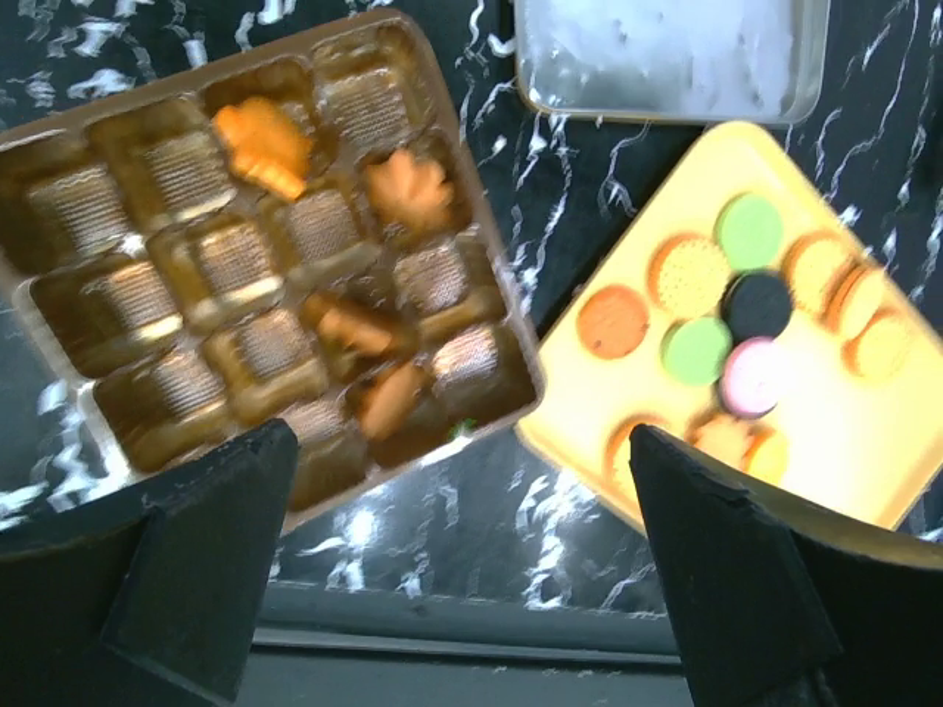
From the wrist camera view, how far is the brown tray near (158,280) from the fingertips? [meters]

0.184m

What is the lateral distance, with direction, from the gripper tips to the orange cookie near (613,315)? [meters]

right by 0.079m

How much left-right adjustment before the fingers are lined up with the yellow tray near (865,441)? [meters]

right by 0.277m

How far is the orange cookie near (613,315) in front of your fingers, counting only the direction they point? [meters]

0.146m

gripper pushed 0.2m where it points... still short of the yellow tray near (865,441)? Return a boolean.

false

